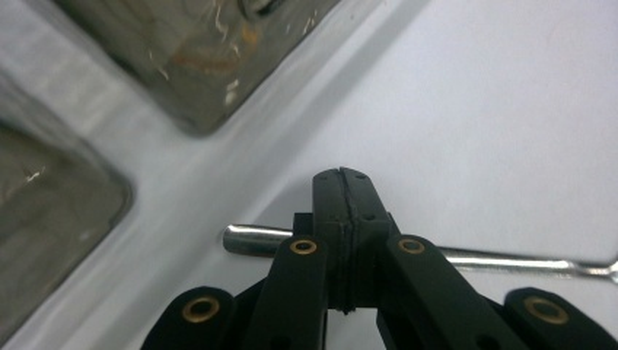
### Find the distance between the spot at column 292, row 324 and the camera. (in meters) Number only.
0.049

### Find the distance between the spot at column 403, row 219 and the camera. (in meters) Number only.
0.114

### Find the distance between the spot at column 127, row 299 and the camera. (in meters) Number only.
0.108

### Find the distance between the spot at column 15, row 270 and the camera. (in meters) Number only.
0.085

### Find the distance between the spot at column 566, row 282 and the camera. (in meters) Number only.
0.109

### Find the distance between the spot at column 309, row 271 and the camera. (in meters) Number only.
0.061

